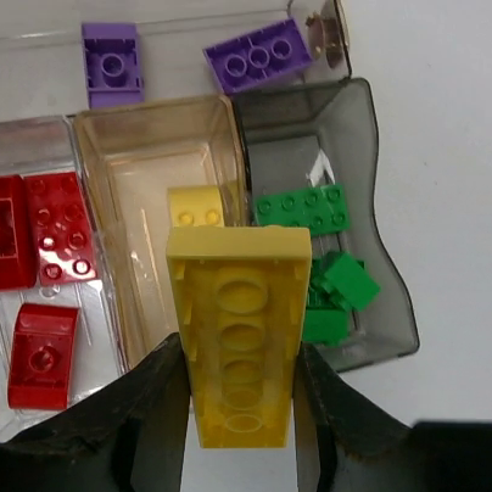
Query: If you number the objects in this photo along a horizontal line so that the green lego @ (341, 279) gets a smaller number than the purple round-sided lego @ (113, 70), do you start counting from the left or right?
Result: right
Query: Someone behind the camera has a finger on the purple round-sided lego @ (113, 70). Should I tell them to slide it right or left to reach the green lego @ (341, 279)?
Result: right
